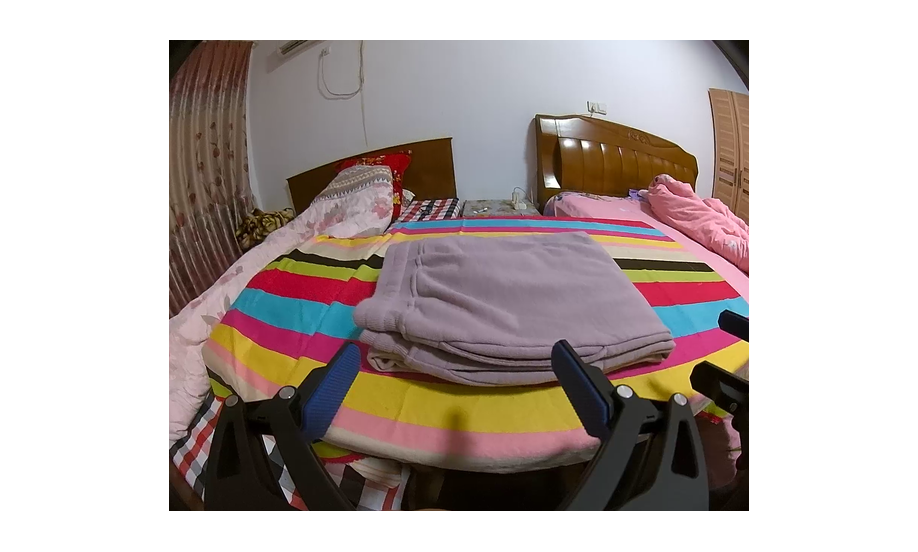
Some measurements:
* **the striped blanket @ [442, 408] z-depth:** 171 millimetres
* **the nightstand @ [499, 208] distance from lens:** 1413 millimetres
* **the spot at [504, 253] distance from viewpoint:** 292 millimetres
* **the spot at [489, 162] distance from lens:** 1500 millimetres
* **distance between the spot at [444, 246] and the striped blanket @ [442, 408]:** 197 millimetres
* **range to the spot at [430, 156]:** 1468 millimetres
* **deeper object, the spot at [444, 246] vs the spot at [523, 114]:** the spot at [523, 114]
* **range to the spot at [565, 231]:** 502 millimetres
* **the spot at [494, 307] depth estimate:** 218 millimetres
